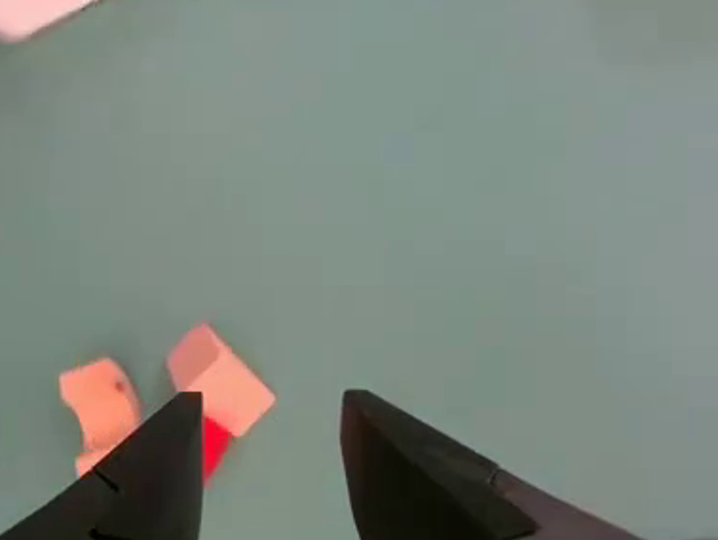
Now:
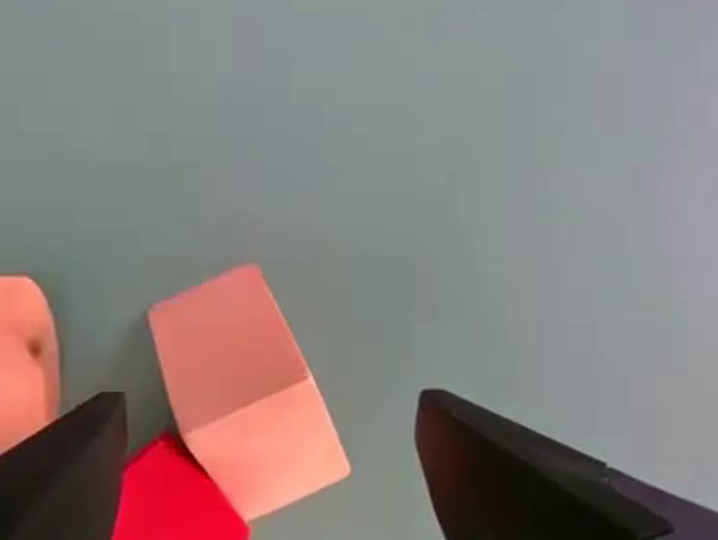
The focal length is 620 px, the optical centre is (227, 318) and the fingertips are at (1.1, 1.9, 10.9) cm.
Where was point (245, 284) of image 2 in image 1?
[201, 332]
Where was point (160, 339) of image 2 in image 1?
[169, 366]
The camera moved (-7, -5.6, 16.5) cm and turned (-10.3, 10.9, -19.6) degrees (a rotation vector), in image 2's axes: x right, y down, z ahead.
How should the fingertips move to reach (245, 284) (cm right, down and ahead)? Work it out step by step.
Same point in image 1: (201, 332)
Lens distortion: small
Corrected for the turn = (201, 332) rotated by (10.3, -10.9, 19.6) degrees = (97, 190)
Shift in x = 97 - 245 = -148 px
Pixels from centre = 97 - 227 = -130 px
Depth = (focal length · move right - pixels from centre · move ahead) / shift = (620 · (-7) - (-130) · 16.5) / (-148) = (-4340 - (-2145)) / (-148) = -2195 / (-148) = 14.8 cm
Right of the camera = (x - centre x) · depth / focal length = (245 - 227) · 14.8 / 620 = 0.4 cm
Down from the camera = (y - centre y) · depth / focal length = (284 - 318) · 14.8 / 620 = -0.8 cm
From the fingertips = (right, down, depth) - fingertips = (0.4, -0.8, 14.8) - (1.1, 1.9, 10.9) = (-0.7, -2.7, 3.9) cm
Would the fingertips close on that exact spot? no
